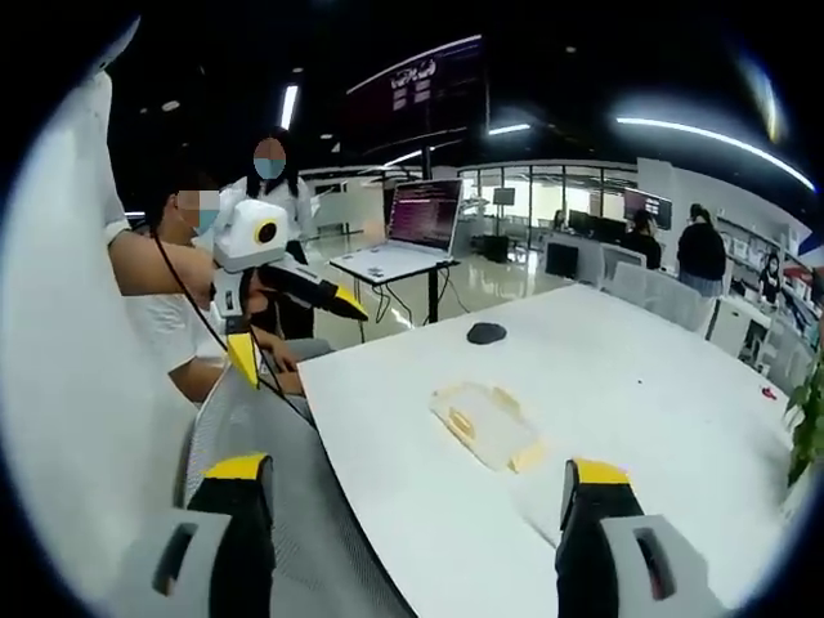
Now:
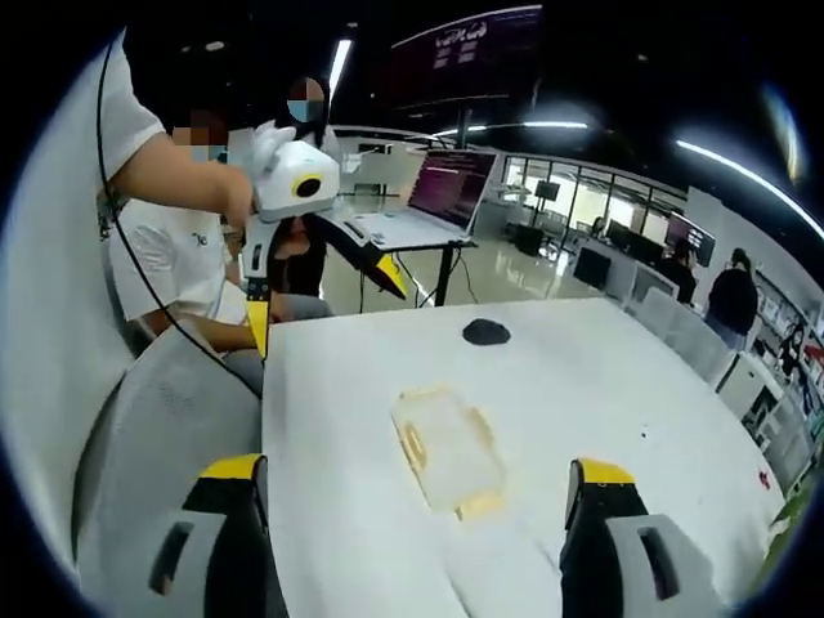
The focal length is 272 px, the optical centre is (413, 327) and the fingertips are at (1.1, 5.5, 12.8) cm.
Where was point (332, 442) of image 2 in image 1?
[389, 440]
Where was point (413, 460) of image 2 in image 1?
[462, 436]
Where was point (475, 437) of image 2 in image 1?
[504, 410]
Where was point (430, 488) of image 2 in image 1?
[482, 453]
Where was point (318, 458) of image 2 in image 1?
[382, 456]
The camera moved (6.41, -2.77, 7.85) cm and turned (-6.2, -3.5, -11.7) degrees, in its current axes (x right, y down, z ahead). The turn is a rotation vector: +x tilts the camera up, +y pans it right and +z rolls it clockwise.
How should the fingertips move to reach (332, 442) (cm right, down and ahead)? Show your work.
In image 1: (389, 440)
Lens distortion: too large to triangulate
Estimated depth ≈ 31.1 cm
Right of the camera ≈ -10.2 cm
Down from the camera ≈ 14.6 cm
Offset = (right, down, depth) − fingertips = (-10.2, 14.6, 31.1) − (1.1, 5.5, 12.8) = (-11.3, 9.1, 18.3) cm
Between the fingers? no
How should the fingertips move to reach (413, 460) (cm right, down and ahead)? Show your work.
In image 1: (462, 436)
Lens distortion: small
Corrected for the turn = (462, 436) rotated by (6.2, 3.5, 11.7) degrees = (457, 413)
Disparity in y = 413 − 460 = -47 px
Pixels from centre = 413 − 327 = 86 px
Depth = (focal length × move down − pixels from centre × move ahead) ÷ disparity = (272 × (-2.77) − 86 × 7.85) ÷ (-47) = (-753.44 − 675.1) ÷ (-47) = -1428.54 ÷ (-47) = 30.4 cm
Right of the camera ≈ 0.1 cm
Down from the camera ≈ 16.3 cm
Offset = (right, down, depth) − fingertips = (0.1, 16.3, 30.4) − (1.1, 5.5, 12.8) = (-1.0, 10.8, 17.6) cm
Between the fingers? no
